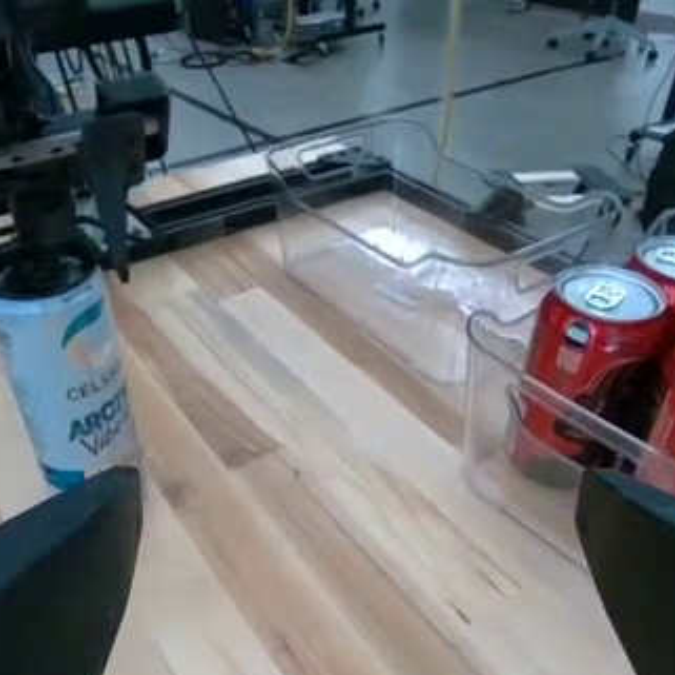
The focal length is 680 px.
* **forward reach from fingertips to the red soda can seen at (602, 324) (inches):** 9.0
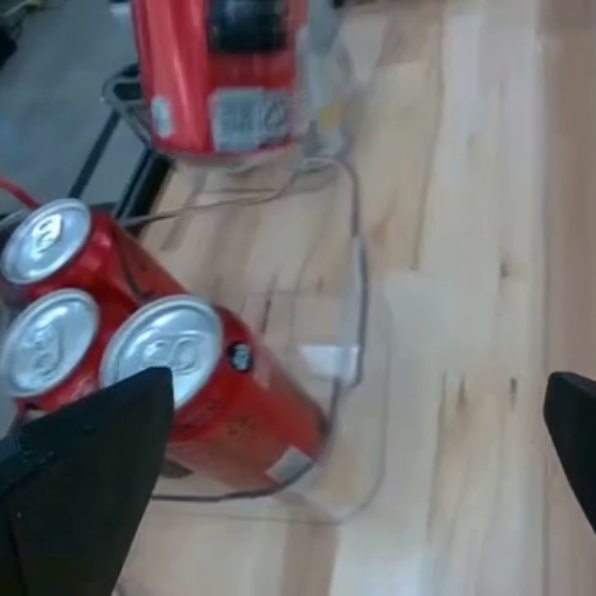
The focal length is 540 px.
* **forward reach from fingertips to the red can seen at (249, 432) (inches):** 3.8
